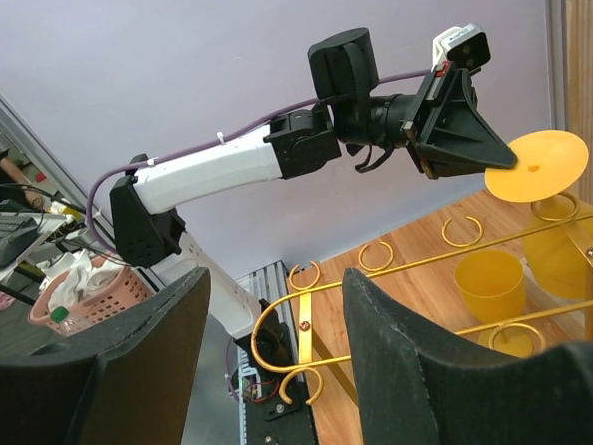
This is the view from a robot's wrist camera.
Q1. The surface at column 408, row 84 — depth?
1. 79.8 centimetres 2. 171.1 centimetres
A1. 1

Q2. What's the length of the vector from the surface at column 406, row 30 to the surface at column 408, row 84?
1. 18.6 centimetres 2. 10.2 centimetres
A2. 2

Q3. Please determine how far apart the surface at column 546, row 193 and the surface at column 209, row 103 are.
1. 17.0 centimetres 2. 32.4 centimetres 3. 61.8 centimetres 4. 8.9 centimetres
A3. 3

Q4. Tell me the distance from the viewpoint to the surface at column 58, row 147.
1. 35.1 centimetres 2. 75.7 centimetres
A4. 2

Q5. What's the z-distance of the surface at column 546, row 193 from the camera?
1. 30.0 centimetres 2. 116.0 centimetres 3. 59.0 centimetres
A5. 1

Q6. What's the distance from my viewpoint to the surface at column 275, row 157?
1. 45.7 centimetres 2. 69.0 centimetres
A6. 1

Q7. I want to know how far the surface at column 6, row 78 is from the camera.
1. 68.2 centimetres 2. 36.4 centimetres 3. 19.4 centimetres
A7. 1

